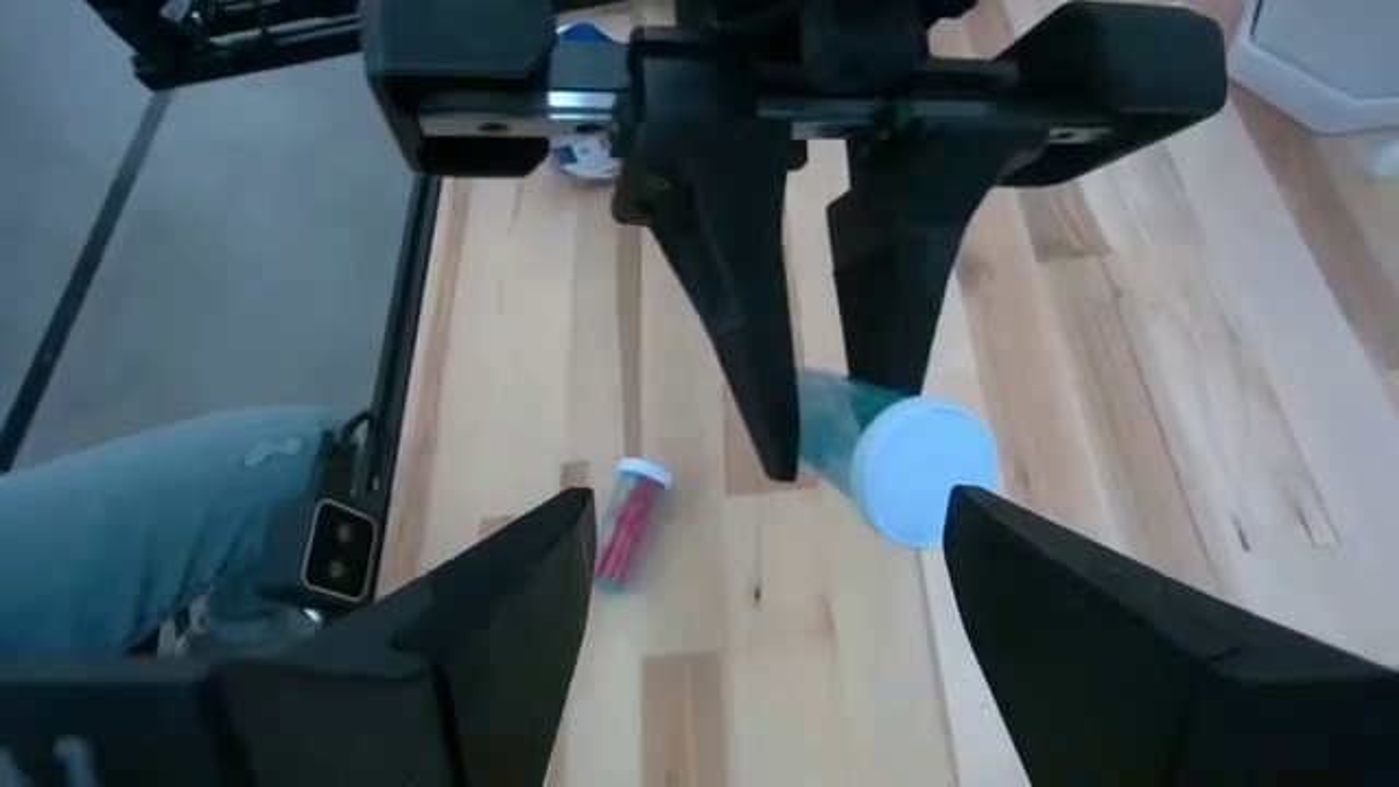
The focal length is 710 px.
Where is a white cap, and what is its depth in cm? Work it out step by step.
Position in the image: (925, 449)
Edge pixels: (870, 522), (973, 415)
Size in pixels = √((973 − 870)² + (522 − 415)²) = 149 px
Actual size ≈ 2.7 cm
Depth = focal length × actual size / size in pixels = 710 × 2.7 / 149 = 12.9 cm
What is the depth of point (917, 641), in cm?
31.3
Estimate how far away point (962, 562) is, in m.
0.100
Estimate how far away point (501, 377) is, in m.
0.411
